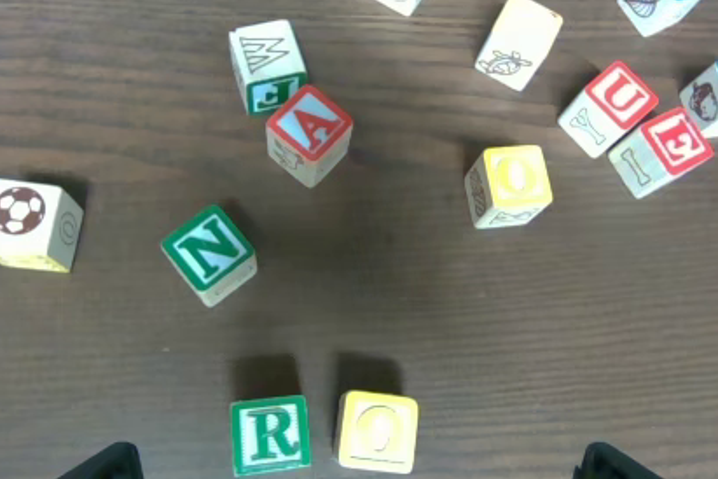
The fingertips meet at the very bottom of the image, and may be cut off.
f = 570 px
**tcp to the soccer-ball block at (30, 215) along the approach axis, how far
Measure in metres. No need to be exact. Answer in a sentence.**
To be level with the soccer-ball block at (30, 215), the gripper must still advance 0.15 metres.

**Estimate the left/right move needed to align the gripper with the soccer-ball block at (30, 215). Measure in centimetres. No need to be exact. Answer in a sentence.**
The TCP must translate sideways to align with the soccer-ball block at (30, 215), by 13 centimetres left.

